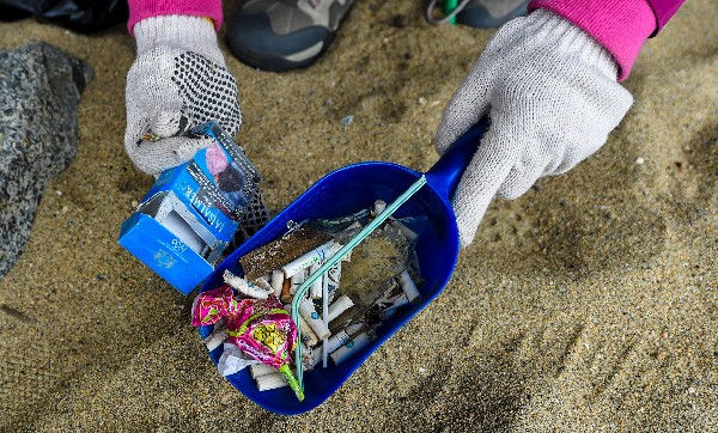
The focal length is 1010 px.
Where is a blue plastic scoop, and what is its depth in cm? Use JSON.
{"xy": [354, 200], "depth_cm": 65.0}
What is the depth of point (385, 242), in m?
0.65
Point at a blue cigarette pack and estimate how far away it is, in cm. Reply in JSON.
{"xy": [193, 212], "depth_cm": 60.0}
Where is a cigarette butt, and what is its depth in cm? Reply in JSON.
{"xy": [311, 258], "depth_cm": 61.1}
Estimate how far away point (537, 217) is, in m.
0.74
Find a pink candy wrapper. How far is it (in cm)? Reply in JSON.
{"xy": [251, 327], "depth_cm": 57.4}
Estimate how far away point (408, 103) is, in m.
0.79
